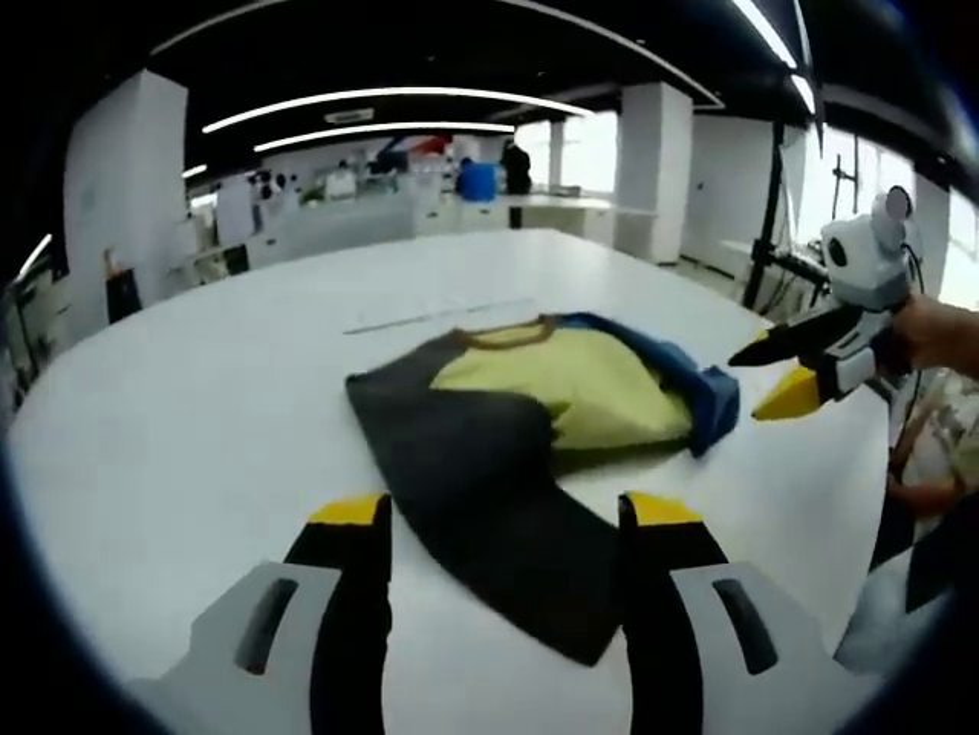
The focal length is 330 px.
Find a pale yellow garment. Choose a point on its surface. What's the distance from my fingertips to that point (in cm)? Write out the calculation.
Where the fingertips would meet: at (495, 487), depth ≈ 12.4 cm
Pale yellow garment: at (603, 398), depth ≈ 23.1 cm
Forward = object depth - fingertip depth = 23.1 - 12.4 = 10.7 cm
Right of the fingertips ≈ 7.7 cm
Down from the fingertips ≈ -2.3 cm
Total distance = √(forward² + right² + down²) = √(10.7² + 7.7² + (-2.3)²) = 13.4 cm
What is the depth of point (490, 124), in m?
4.93
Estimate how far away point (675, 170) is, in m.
3.18
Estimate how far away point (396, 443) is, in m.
0.22
